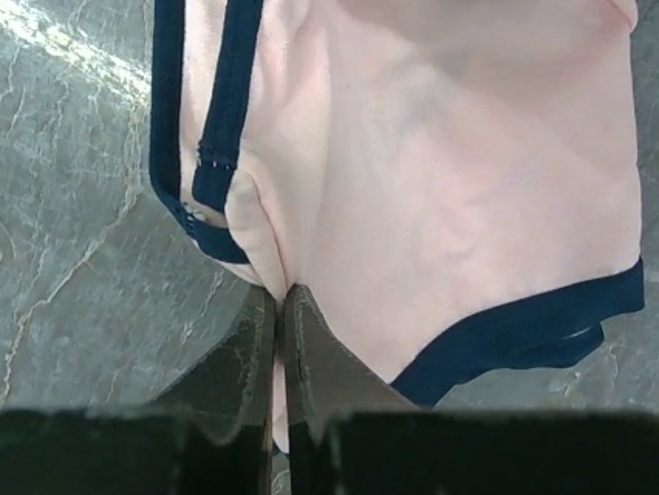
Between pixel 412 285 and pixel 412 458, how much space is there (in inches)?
6.36

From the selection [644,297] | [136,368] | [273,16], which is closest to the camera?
[273,16]

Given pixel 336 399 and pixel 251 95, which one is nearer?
pixel 336 399

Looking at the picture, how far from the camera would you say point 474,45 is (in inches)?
6.84

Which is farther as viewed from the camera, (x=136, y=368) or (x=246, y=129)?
(x=136, y=368)

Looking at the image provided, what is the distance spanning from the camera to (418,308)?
197 millimetres

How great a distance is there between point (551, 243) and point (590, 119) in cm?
4.0

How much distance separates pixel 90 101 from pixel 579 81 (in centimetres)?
14.5

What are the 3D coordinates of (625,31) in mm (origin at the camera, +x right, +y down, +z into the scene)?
(86, -63, 178)

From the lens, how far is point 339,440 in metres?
0.03

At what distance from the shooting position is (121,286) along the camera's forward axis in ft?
0.65

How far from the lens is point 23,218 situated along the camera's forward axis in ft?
0.60

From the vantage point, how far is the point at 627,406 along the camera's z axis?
248mm

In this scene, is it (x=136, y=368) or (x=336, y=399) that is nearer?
(x=336, y=399)

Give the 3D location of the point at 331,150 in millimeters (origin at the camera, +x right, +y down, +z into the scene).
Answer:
(0, -27, 170)

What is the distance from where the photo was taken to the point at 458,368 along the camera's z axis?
0.678 feet

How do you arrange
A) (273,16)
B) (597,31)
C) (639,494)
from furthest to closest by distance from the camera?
(597,31)
(273,16)
(639,494)

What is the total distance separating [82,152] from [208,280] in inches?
2.26

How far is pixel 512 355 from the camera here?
20.9 cm

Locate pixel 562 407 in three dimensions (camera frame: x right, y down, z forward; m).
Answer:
(0.090, 0.062, 0.244)

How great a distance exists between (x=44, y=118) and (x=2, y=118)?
0.040 feet

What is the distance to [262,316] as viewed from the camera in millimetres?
120

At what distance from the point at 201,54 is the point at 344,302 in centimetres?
8.3
